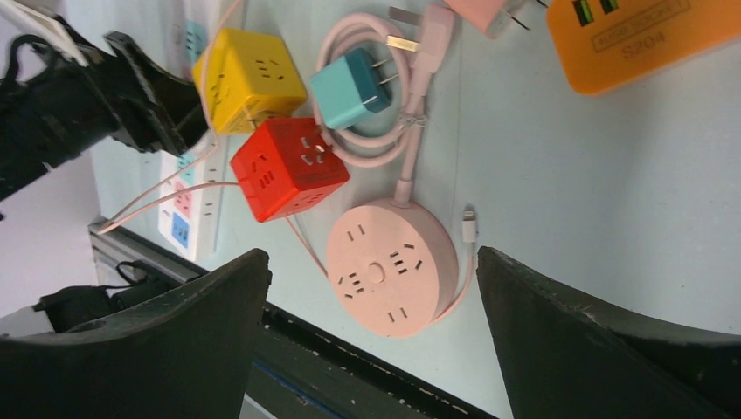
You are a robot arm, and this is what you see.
To get the teal adapter over to the white power strip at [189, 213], would it have to move closer to the camera or farther from the camera?
[A] closer
[B] farther
-> B
I need to know whether the teal adapter is too wide for fingers that open to 7 cm. Is it?
[A] Yes
[B] No
-> B
quick one: does the teal adapter move right or left to get to the white power strip?
[A] left
[B] right
-> A
Relative to where the white power strip is, is the yellow cube at [255, 91] closer to the lens or farther from it?
[A] farther
[B] closer
-> B
Assuming the yellow cube at [255, 91] stays put, should the white power strip be carried down or up in the picture to reach it?
[A] down
[B] up
-> B
Up or down in the image: which way must the white power strip move to reach the teal adapter?
[A] down
[B] up
-> B
